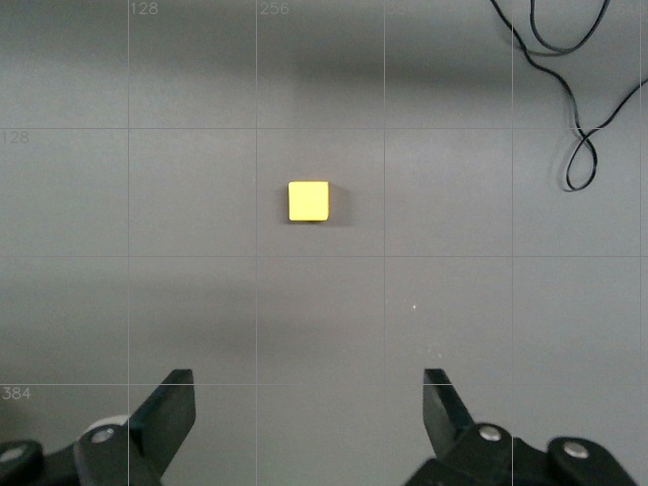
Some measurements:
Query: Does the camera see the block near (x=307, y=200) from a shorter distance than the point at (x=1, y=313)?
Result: Yes
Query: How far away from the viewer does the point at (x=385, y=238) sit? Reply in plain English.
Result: Looks like 56.6 cm.
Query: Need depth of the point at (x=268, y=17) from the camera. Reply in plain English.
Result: The camera is 53.0 cm from the point at (x=268, y=17).
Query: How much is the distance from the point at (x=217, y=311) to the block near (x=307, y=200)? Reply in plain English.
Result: approx 22.9 cm
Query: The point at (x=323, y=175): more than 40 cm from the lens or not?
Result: Yes
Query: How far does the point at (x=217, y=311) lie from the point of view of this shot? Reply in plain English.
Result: Approximately 59.6 cm.
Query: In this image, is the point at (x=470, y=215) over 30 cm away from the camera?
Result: Yes
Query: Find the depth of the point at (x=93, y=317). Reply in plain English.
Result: The camera is 60.8 cm from the point at (x=93, y=317).
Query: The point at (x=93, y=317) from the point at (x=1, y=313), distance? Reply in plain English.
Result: I'd say 15.0 cm.
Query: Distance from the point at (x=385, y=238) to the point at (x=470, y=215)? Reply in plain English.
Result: About 12.4 cm apart.
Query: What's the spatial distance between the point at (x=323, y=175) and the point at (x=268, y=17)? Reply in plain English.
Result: roughly 22.6 cm
